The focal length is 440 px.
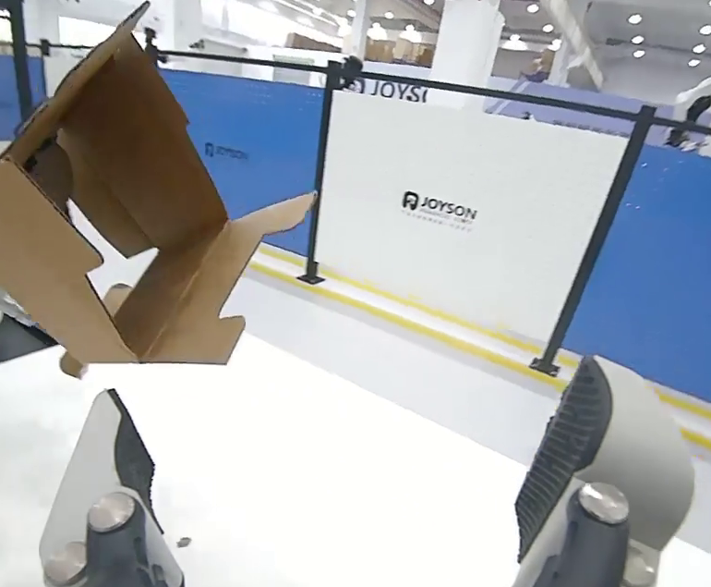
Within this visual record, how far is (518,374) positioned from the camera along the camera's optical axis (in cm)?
194.5

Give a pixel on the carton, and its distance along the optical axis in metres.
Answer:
(103, 215), 0.248 metres

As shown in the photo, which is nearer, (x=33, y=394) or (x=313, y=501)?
(x=313, y=501)

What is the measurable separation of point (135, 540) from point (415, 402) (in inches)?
70.71

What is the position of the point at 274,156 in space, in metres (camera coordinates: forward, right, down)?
(2.354, -0.425, -0.688)

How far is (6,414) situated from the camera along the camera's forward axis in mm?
505

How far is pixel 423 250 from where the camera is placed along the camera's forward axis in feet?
6.940

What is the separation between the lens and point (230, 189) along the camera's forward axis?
8.278ft

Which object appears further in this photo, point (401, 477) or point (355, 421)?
point (355, 421)

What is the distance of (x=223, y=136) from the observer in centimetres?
244.1

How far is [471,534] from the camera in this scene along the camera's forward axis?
44.0cm

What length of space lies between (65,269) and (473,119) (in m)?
1.905

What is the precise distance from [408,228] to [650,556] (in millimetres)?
2079

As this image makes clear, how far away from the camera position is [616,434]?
7.7cm

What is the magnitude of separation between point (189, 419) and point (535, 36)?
6.787m

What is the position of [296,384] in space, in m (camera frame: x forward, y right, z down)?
(0.640, -0.088, 0.133)

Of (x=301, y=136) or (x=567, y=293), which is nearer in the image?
(x=567, y=293)

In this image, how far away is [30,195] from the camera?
154 millimetres
